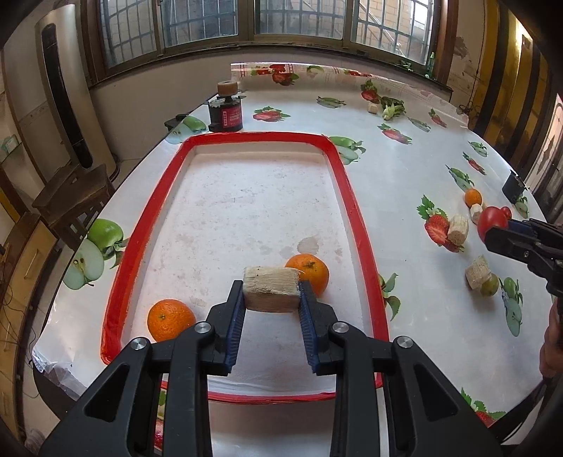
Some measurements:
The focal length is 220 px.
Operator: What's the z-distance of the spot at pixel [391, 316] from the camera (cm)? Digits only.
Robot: 15.5
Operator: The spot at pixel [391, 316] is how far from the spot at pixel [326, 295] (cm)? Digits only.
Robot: 6.4
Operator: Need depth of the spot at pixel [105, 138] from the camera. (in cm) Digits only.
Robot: 147.5
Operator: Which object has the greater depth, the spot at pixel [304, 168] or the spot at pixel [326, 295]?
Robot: spot at pixel [304, 168]
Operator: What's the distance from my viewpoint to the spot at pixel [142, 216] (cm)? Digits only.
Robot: 18.5
